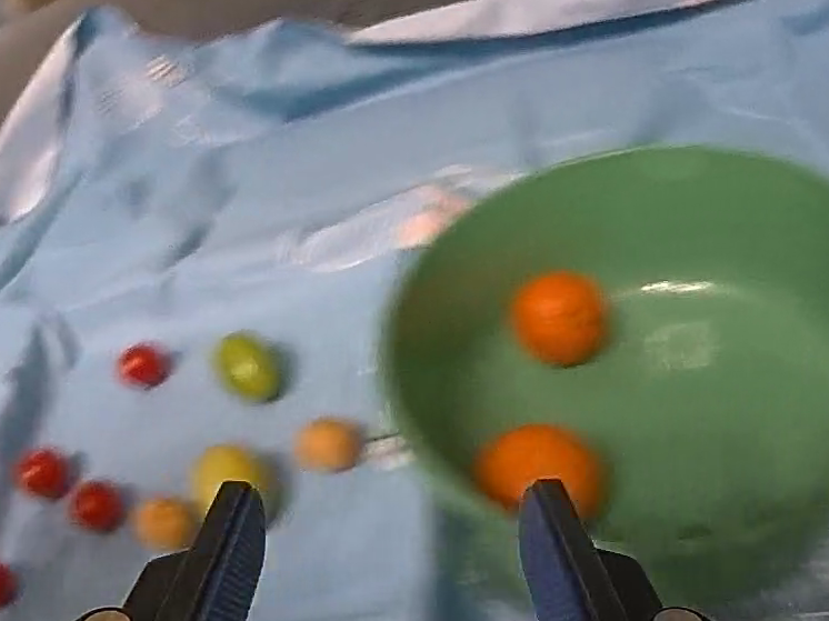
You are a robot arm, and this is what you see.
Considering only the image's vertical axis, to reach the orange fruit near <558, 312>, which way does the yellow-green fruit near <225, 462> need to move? Up.
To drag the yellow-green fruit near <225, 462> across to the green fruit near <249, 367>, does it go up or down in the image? Up.
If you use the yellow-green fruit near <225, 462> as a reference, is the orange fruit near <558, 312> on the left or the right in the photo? Right.
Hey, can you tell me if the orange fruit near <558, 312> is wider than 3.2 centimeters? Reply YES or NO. YES.
